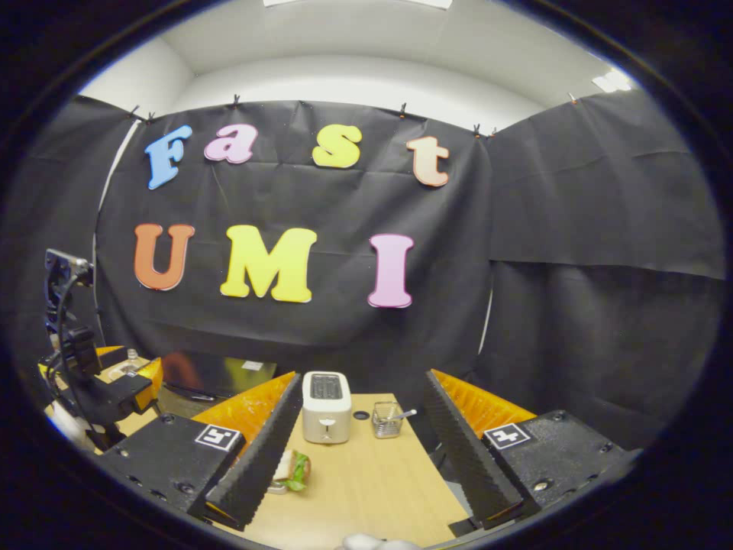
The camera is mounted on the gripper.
Next, the distance between the toaster at column 325, row 406 and the oven at column 208, row 375.
[1] 30.3 centimetres
[2] 48.0 centimetres
[3] 76.0 centimetres
1

Which one is less deep in the scene, the oven at column 208, row 375 or pixel column 270, row 298?
[1] the oven at column 208, row 375
[2] pixel column 270, row 298
1

I need to know: is pixel column 382, row 360 nearer the camera than the toaster at column 325, row 406 is?
[1] No
[2] Yes
1

Distance of pixel column 465, row 286 from the lens?
[1] 154.6 centimetres
[2] 400.1 centimetres
[3] 96.1 centimetres
[4] 248.7 centimetres
3

